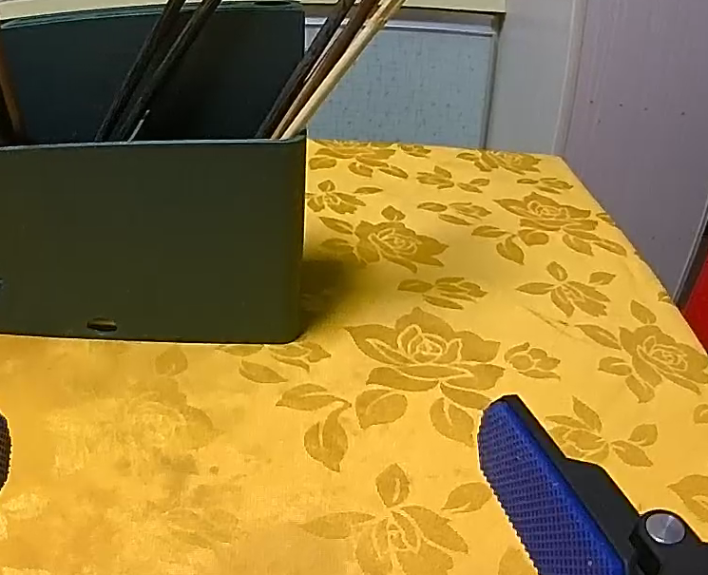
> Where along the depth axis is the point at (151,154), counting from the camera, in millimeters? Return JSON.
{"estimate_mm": 233}
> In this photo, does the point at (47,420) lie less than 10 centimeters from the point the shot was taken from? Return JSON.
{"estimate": false}
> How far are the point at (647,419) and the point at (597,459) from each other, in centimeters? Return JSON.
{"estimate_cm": 4.5}
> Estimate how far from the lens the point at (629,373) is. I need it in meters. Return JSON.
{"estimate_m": 0.301}
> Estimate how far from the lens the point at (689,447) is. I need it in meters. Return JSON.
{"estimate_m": 0.257}
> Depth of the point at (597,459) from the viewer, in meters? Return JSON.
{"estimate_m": 0.251}
